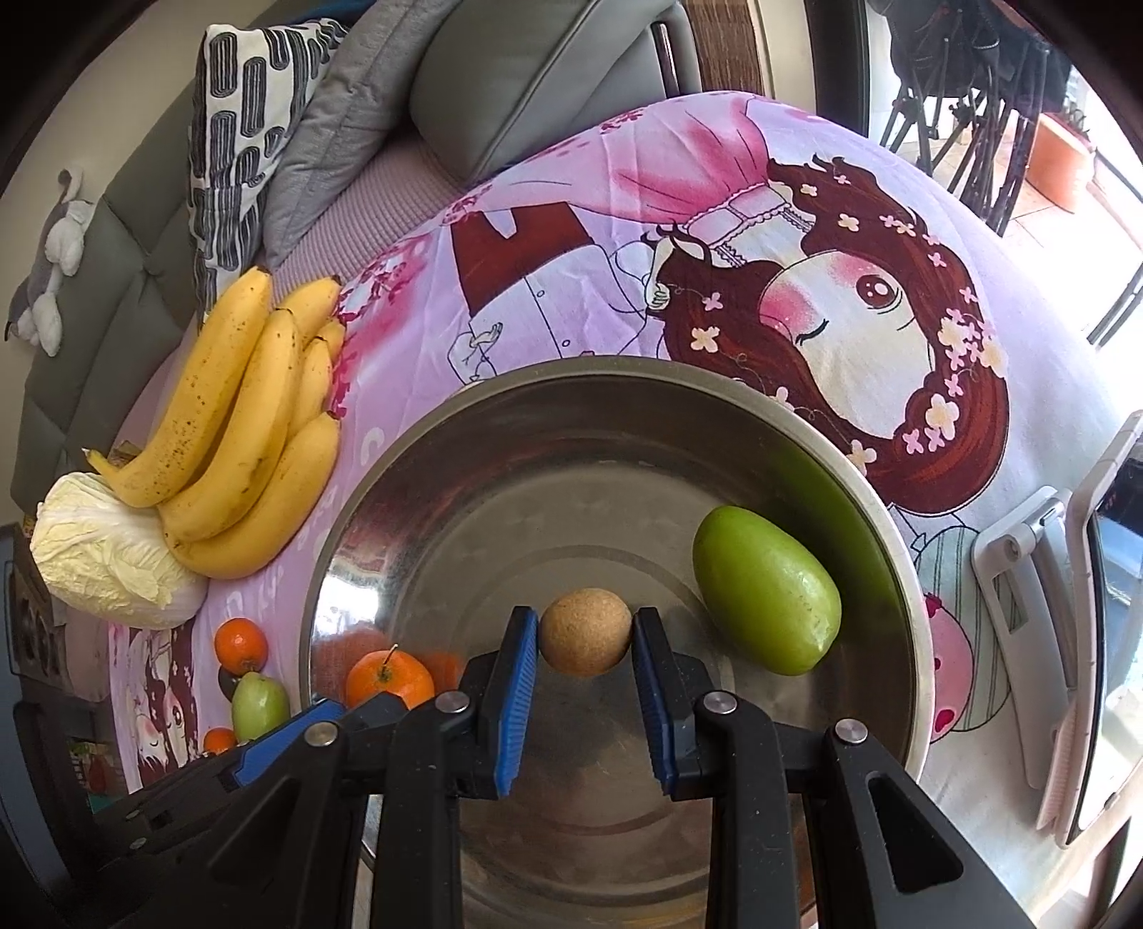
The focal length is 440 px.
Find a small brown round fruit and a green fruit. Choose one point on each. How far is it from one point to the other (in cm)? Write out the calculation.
Small brown round fruit: pixel (585, 630), depth ~ 11.2 cm
Green fruit: pixel (771, 598), depth ~ 11.0 cm
Offset across the image ~ 5.1 cm
Depth offset = 11.2 - 11.0 = 0.2 cm
Straight-line distance = sqrt(offset across the image**2 + depth offset**2) = sqrt(5.1**2 + 0.2**2) = 5.1 cm
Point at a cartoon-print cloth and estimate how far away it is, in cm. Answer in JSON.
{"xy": [740, 236], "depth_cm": 17.5}
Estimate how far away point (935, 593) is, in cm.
11.4
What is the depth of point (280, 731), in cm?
12.2
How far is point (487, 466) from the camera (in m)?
0.178
